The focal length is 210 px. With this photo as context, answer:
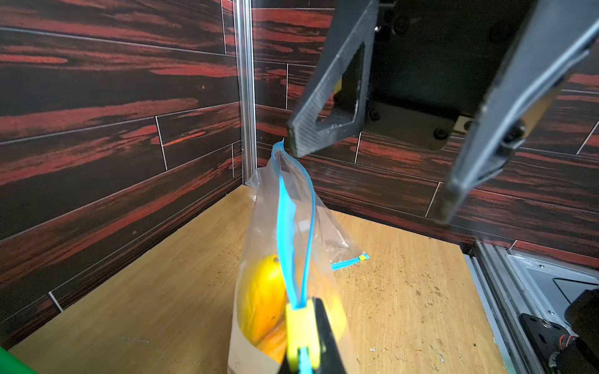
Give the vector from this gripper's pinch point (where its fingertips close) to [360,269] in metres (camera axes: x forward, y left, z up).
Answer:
(0.369, -0.119, -0.115)

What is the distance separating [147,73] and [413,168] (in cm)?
60.5

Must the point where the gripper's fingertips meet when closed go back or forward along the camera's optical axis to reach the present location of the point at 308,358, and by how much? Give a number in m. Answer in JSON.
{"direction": "back", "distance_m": 0.033}

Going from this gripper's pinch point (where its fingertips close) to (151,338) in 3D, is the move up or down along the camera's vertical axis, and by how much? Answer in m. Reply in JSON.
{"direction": "down", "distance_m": 0.163}

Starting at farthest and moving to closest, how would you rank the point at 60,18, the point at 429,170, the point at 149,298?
the point at 429,170
the point at 149,298
the point at 60,18

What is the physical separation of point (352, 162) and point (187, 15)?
48.0cm

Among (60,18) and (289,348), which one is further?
(60,18)

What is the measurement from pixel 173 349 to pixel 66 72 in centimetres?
39.2

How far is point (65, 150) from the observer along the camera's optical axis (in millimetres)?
297

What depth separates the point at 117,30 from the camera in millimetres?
321

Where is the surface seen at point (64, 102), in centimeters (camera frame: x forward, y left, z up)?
(28.6, 33.1, 11.1)

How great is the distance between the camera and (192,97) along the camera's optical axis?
471 millimetres

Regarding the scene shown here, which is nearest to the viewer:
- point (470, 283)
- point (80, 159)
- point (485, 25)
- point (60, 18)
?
point (485, 25)

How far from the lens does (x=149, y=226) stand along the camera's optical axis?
0.451 metres

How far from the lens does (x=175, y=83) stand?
42.7 centimetres

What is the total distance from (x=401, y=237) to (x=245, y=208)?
0.444 metres

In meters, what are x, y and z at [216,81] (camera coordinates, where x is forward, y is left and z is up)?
(0.524, 0.227, 0.254)

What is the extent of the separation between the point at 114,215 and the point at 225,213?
24.3cm

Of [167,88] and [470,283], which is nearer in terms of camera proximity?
[167,88]

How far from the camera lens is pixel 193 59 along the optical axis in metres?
0.452

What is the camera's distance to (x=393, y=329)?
0.362 m

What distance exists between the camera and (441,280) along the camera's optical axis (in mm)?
455

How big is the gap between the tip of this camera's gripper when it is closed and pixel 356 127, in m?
0.096

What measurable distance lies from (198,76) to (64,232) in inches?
14.21

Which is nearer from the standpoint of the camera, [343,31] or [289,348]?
[289,348]

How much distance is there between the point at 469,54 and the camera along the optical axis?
9.5 centimetres

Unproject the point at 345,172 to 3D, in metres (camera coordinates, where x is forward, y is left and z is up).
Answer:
(0.612, -0.112, 0.046)
